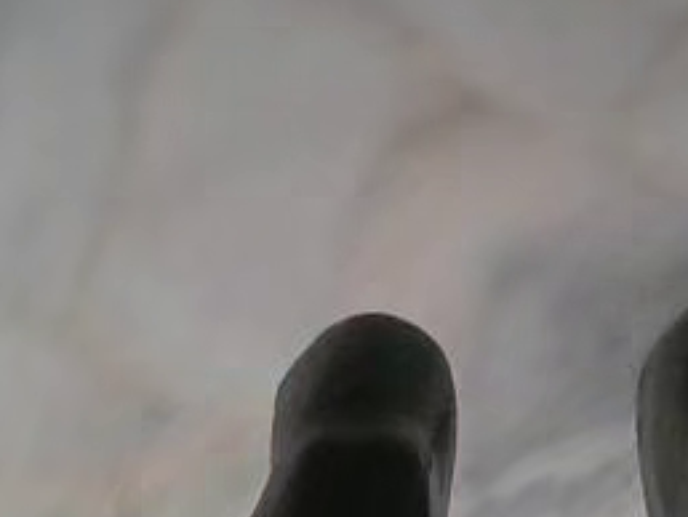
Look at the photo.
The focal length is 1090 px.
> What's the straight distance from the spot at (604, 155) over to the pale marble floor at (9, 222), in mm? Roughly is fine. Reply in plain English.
In the real scene, the spot at (604, 155) and the pale marble floor at (9, 222) are separated by 352mm, point to point.
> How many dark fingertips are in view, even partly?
There are two dark fingertips in view.
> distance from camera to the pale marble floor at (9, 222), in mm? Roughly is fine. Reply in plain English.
Judging by eye, the pale marble floor at (9, 222) is 672mm from the camera.
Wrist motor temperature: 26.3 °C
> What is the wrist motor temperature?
26.3 °C
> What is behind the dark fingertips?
A pale, marble-like surface
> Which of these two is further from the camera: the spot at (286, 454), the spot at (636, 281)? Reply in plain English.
Comparing the spot at (636, 281) and the spot at (286, 454), the more distant object is the spot at (636, 281).
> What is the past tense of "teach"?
The past tense of "teach" is "taught".
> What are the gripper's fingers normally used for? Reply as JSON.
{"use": "gripping and holding objects"}
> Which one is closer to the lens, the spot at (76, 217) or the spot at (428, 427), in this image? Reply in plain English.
Looking at the spot at (76, 217) and the spot at (428, 427), what sits nearer the lens is the spot at (428, 427).
